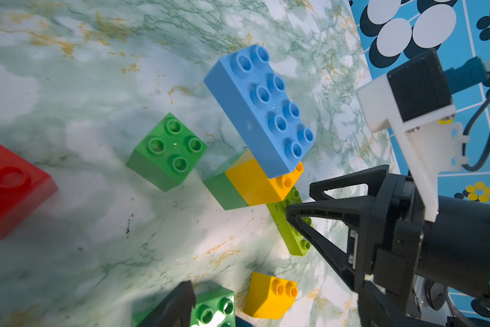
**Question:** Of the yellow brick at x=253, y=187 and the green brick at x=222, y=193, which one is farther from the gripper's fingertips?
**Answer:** The green brick

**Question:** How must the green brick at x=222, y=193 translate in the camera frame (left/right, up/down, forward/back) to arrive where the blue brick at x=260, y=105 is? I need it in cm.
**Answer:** Right by 3.4 cm, up by 4.7 cm and back by 6.8 cm

